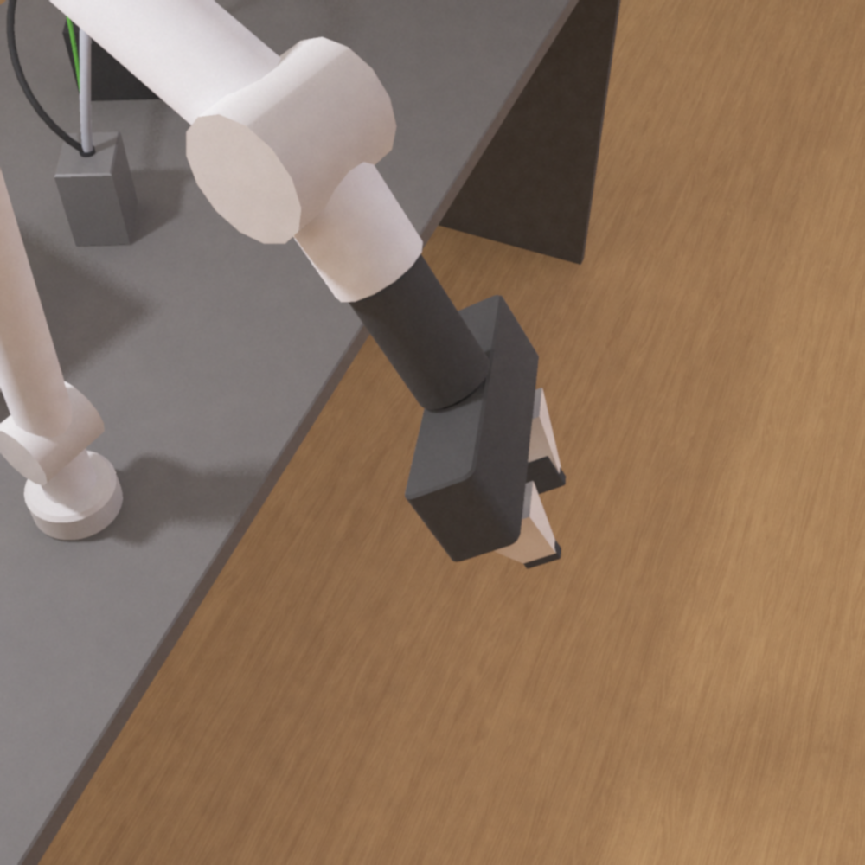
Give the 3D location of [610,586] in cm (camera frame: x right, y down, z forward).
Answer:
(28.5, 24.8, 182.2)

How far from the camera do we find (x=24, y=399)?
88.3 centimetres

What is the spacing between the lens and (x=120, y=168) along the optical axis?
1.23m

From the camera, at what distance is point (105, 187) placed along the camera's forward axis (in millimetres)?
1201

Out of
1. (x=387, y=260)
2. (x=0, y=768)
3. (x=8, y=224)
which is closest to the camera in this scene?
(x=387, y=260)

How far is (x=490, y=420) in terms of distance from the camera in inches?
20.80

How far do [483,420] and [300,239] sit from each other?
0.12 metres

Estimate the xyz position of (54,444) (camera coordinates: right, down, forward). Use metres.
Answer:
(-0.309, 0.010, 0.929)

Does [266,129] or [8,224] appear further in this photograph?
[8,224]

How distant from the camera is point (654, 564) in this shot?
184.9 cm

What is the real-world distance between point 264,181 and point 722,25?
2.70 metres

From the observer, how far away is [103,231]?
1.25 meters

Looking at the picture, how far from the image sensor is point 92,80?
1.41 metres

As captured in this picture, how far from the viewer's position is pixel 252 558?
1853 millimetres

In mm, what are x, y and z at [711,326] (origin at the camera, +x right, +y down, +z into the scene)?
(539, -205, 2192)

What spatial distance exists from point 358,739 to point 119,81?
96.0 centimetres

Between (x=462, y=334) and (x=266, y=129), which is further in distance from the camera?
(x=462, y=334)

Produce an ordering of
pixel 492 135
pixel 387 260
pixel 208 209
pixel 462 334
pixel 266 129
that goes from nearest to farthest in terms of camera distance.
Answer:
pixel 266 129 < pixel 387 260 < pixel 462 334 < pixel 208 209 < pixel 492 135

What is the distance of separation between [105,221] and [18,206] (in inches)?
5.58

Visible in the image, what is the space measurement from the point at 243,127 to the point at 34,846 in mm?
629

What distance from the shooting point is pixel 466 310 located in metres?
0.61

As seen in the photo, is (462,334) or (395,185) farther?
(395,185)

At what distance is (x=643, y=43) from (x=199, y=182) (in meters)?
2.55
